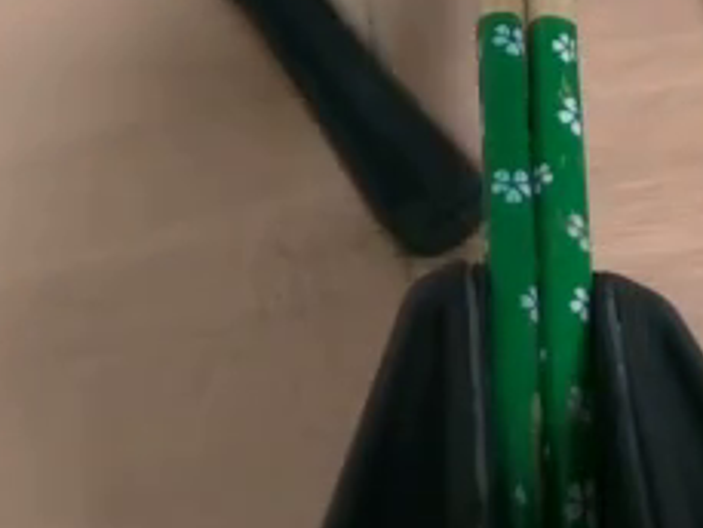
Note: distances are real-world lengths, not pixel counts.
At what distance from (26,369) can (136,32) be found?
0.09m

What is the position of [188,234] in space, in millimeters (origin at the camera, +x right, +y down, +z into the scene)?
(-34, -6, 224)

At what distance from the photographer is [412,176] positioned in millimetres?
210

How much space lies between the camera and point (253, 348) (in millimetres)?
210

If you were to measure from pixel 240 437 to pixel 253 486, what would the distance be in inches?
0.41

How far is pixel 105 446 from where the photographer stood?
0.670 ft

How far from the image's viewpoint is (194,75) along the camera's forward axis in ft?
0.80

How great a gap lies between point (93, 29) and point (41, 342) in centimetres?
8.0

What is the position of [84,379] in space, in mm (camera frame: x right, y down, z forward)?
(-54, 24, 211)

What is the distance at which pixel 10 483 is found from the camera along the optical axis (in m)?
0.20

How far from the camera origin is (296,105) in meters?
0.24

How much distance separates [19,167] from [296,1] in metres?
0.07

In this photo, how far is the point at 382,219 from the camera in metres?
0.21

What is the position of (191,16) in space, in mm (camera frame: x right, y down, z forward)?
(-37, -59, 251)

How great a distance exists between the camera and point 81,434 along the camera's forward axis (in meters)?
0.21

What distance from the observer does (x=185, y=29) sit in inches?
9.80
